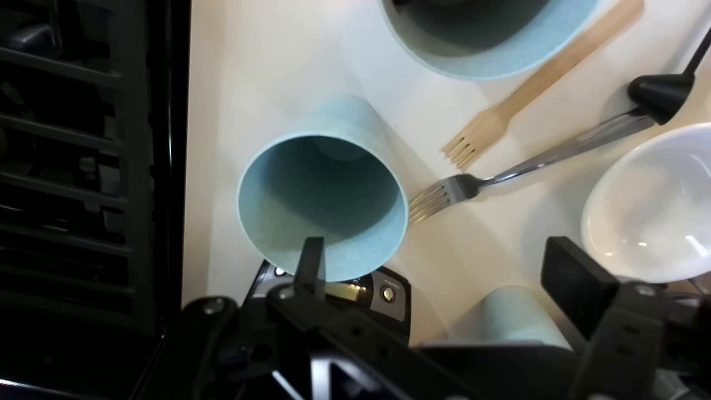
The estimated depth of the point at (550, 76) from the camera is 293 millimeters.
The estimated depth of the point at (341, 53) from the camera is 296 millimeters.
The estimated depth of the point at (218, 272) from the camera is 415 millimeters.
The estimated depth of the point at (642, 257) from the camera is 341 millimeters.
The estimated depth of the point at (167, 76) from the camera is 306 millimeters.
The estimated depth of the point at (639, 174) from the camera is 319 millimeters.
